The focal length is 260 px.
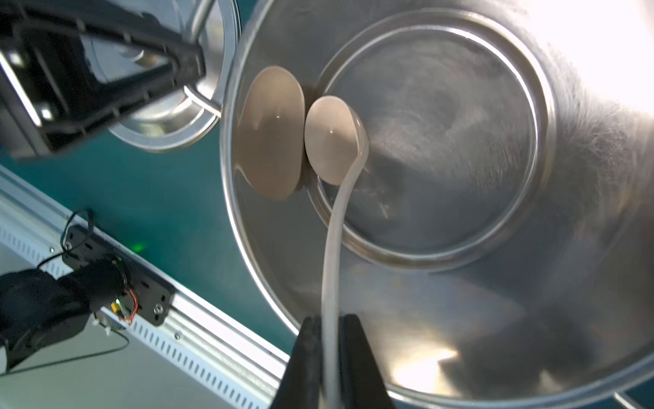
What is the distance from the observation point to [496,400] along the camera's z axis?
0.155 metres

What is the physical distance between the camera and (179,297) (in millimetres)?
396

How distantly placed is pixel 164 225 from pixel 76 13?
32.6 centimetres

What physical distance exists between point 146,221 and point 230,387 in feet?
0.878

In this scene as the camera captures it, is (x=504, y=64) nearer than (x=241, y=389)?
Yes

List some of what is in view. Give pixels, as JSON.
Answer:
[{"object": "cream spoon", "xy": [332, 141]}]

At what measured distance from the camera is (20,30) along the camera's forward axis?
0.091 m

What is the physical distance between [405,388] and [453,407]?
0.027m

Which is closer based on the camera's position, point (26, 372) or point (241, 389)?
point (241, 389)

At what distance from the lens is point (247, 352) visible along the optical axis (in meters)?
0.391

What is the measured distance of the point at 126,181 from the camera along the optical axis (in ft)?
1.223

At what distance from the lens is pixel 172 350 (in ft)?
1.372

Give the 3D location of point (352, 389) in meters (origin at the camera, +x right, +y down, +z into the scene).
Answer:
(0.006, 0.042, 0.066)

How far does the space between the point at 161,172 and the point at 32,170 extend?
24.4 cm

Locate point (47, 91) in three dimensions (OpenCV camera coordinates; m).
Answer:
(-0.119, -0.045, 0.105)

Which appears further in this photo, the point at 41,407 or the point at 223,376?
the point at 41,407

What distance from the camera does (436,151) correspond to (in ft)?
0.934

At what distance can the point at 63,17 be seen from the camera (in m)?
0.097
